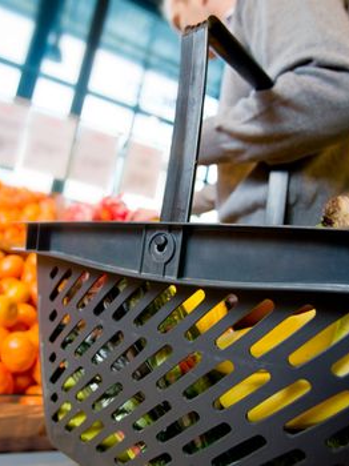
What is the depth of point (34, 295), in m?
0.83
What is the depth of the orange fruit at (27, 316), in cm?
76.2
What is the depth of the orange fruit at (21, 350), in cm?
66.5
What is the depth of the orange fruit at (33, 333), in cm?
71.4
